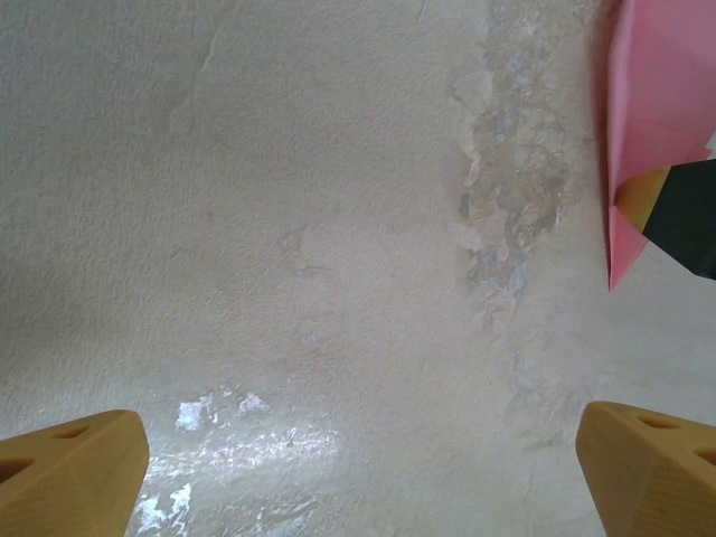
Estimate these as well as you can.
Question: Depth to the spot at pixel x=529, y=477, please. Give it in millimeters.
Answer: 247 millimeters

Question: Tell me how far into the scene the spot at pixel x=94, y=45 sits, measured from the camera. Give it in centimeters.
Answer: 10.8 centimeters

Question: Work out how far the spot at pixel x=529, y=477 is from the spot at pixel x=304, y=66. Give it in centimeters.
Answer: 24.3 centimeters

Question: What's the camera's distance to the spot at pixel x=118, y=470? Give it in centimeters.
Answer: 8.5 centimeters

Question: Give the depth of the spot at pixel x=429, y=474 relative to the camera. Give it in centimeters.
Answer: 19.9 centimeters

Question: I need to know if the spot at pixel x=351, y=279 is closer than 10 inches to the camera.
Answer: yes

